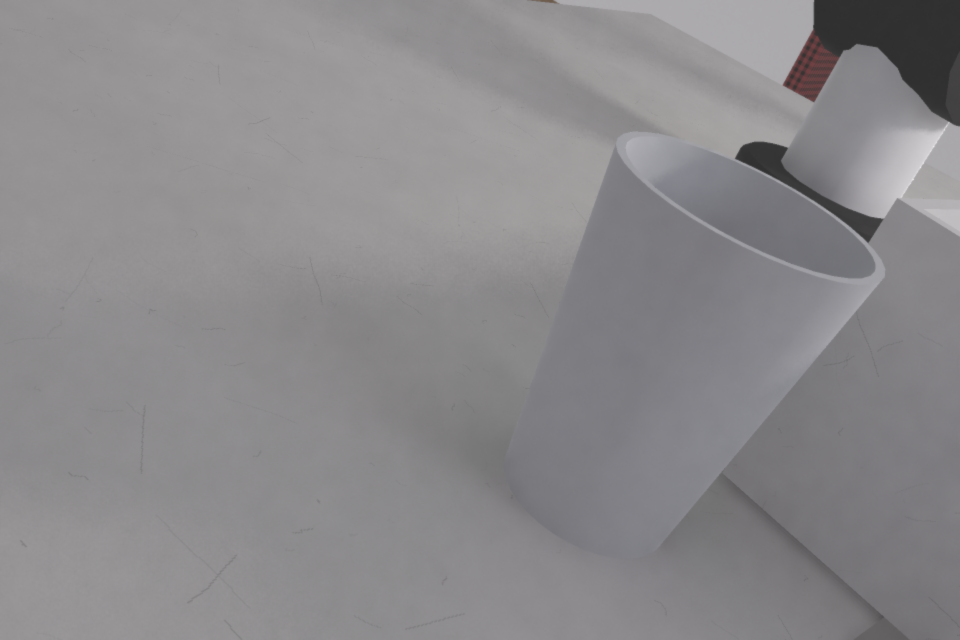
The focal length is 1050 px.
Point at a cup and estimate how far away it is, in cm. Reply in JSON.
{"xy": [675, 339], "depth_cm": 28.2}
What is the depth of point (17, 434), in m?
0.273
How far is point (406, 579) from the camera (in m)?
0.284
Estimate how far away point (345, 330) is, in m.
0.381
